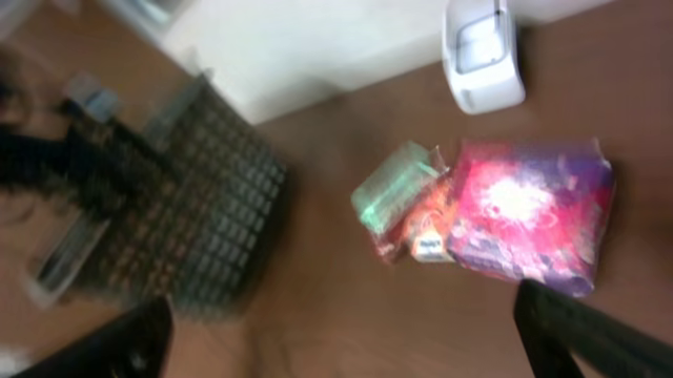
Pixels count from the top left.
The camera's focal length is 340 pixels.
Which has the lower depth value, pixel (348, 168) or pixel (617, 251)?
pixel (617, 251)
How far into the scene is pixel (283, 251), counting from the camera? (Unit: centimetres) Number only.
62.9
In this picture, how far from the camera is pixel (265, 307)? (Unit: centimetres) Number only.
57.8
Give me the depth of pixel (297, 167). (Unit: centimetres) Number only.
76.4
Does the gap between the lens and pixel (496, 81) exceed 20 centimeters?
yes
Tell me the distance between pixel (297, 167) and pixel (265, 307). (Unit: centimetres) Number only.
31.2
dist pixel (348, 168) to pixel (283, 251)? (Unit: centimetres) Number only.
19.5
